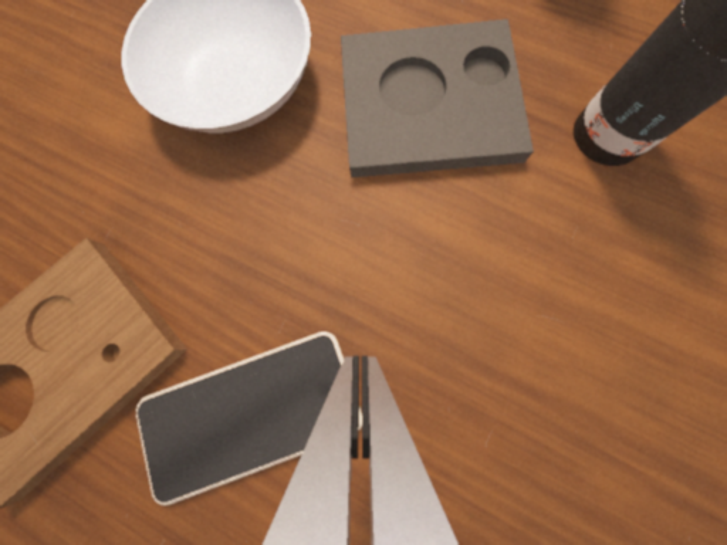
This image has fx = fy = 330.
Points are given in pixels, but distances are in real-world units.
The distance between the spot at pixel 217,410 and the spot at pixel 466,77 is 12.0 inches.
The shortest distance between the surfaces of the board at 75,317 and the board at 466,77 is 7.0 inches.
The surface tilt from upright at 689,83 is 0°.
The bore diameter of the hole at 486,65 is 1.4 inches.
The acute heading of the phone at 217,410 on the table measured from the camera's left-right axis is 20°.
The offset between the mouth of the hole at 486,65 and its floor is 0.5 inches.
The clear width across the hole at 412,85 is 2.1 inches.
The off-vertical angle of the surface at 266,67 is 90°.
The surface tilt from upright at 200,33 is 53°.
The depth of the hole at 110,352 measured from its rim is 0.4 inches.
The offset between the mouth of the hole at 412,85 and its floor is 0.3 inches.
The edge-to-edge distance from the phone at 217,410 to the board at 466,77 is 4.8 inches.
